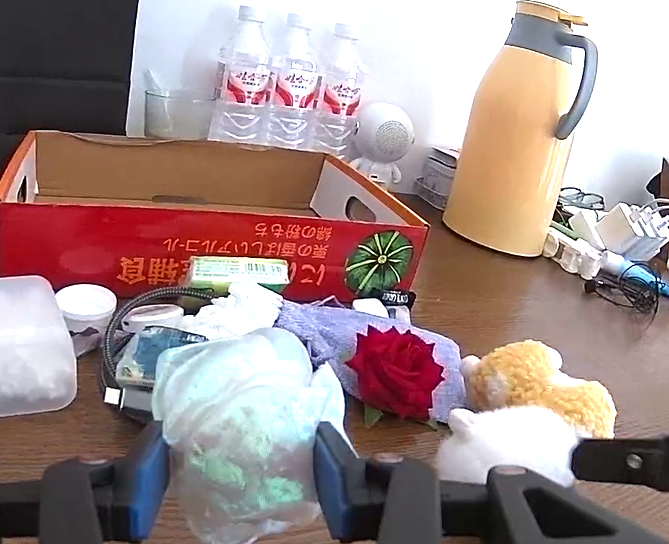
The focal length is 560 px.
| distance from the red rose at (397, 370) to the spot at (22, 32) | 0.484 m |
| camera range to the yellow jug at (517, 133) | 0.641 m |
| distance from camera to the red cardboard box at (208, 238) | 0.387 m |
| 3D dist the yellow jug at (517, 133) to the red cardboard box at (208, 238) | 0.426 m |
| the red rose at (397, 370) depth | 0.319 m |
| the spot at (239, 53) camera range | 0.639 m |
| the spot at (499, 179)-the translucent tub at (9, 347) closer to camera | The translucent tub at (9, 347) |
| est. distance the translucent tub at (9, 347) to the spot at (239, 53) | 0.501 m |
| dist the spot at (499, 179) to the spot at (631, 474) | 0.519 m |
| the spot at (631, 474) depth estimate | 0.188 m |
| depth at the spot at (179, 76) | 0.663 m |
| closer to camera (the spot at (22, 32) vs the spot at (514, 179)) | The spot at (22, 32) |
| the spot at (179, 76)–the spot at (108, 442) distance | 0.534 m |
